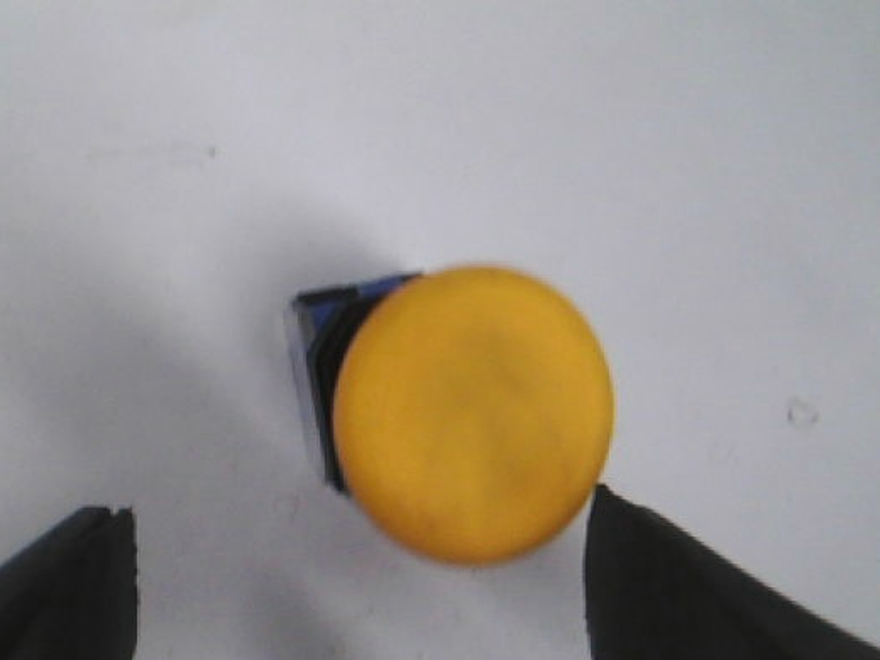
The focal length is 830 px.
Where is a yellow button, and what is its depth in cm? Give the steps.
Location: (473, 413)
Opposite edges: (435, 273), (482, 563)
Size in pixels = √((482 − 435)² + (563 − 273)²) = 294 px
Physical size ≈ 3.9 cm
Depth = focal length × physical size ÷ size in pixels = 830 × 3.9 ÷ 294 = 11.0 cm
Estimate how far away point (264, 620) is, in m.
0.178
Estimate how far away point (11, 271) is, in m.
0.163
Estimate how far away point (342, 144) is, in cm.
17.6
